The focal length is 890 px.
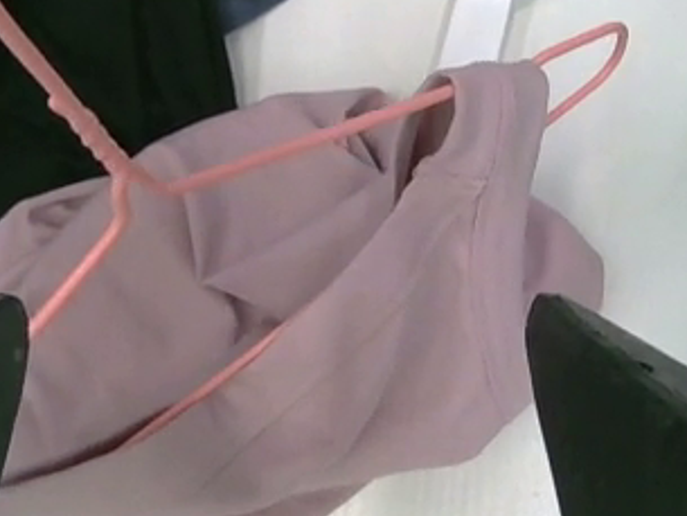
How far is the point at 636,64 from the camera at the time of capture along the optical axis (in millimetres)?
464

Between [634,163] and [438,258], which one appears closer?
[438,258]

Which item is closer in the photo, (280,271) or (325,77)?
(280,271)

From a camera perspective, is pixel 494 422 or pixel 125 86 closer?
pixel 494 422

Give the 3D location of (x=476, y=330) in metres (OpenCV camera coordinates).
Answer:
(0.052, 0.028, 0.353)

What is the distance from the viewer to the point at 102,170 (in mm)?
436

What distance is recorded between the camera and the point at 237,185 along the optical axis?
432 millimetres

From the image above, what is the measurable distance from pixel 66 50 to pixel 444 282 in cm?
25.0

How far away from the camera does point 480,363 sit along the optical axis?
1.196 feet

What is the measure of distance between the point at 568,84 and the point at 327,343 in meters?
0.228

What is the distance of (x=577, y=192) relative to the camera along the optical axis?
0.453 m

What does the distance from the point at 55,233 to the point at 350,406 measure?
0.612 ft

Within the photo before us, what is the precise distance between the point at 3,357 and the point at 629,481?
9.0cm

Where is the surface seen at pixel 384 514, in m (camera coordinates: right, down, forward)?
(0.019, 0.121, 0.430)

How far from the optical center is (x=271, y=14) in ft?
1.618

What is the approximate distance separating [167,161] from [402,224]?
16.0 cm

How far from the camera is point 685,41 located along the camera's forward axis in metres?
0.464

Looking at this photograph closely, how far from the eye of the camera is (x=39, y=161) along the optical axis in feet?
1.448

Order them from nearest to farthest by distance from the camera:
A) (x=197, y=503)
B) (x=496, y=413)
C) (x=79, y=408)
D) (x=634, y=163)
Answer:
(x=197, y=503), (x=496, y=413), (x=79, y=408), (x=634, y=163)

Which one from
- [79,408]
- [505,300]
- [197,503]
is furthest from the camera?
[79,408]

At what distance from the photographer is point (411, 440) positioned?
0.362 meters

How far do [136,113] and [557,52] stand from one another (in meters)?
0.224

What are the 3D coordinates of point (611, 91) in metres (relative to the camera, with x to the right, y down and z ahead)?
(0.139, -0.087, 0.462)
